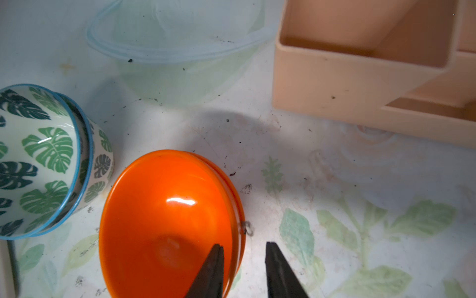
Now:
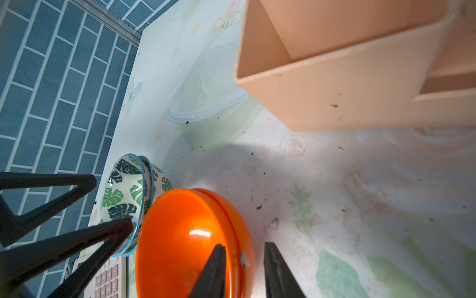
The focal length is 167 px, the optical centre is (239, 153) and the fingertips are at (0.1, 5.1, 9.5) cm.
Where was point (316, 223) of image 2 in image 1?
[284, 188]
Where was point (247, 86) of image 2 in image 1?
[285, 55]
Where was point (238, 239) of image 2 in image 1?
[239, 208]
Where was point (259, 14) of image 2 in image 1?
out of view
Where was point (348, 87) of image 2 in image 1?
[357, 88]
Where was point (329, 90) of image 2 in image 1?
[342, 84]
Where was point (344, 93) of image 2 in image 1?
[350, 90]
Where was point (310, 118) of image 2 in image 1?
[303, 101]
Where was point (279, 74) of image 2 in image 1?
[326, 58]
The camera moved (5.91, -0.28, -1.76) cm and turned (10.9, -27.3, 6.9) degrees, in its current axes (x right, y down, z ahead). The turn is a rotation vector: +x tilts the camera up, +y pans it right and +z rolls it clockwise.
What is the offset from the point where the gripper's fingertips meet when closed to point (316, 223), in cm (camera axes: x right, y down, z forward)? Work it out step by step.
Match in image 1: (284, 188)
Lens distortion: small
With the camera's turn undone = (284, 188) rotated by (-10.9, 27.3, -6.9) degrees = (408, 227)
Parallax in x = 408 − 316 = 92 px
Pixels from centre = 408 − 239 = 169 px
Depth = (focal length × move right − pixels from centre × move ahead) / parallax = (167 × 5.91 − 169 × (-1.76)) / 92 = (986.97 − (-297.44)) / 92 = 1284.41 / 92 = 14.0 cm
Right of the camera ≈ 6.4 cm
Down from the camera ≈ 5.3 cm
Offset = (right, down, depth) − fingertips = (6.4, 5.3, 14.0) − (0.1, 5.1, 9.5) = (6.3, 0.2, 4.5) cm
If I closed now, would that point be between the fingertips? no
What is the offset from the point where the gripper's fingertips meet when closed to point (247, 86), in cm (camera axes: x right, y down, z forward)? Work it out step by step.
Match in image 1: (285, 55)
Lens distortion: small
With the camera's turn undone = (285, 55) rotated by (-10.9, 27.3, -6.9) degrees = (367, 64)
Parallax in x = 367 − 247 = 120 px
Pixels from centre = 367 − 239 = 128 px
Depth = (focal length × move right − pixels from centre × move ahead) / parallax = (167 × 5.91 − 128 × (-1.76)) / 120 = (986.97 − (-225.28)) / 120 = 1212.25 / 120 = 10.1 cm
Right of the camera ≈ 0.5 cm
Down from the camera ≈ -3.8 cm
Offset = (right, down, depth) − fingertips = (0.5, -3.8, 10.1) − (0.1, 5.1, 9.5) = (0.4, -8.9, 0.6) cm
If I closed now, would that point be between the fingertips? no
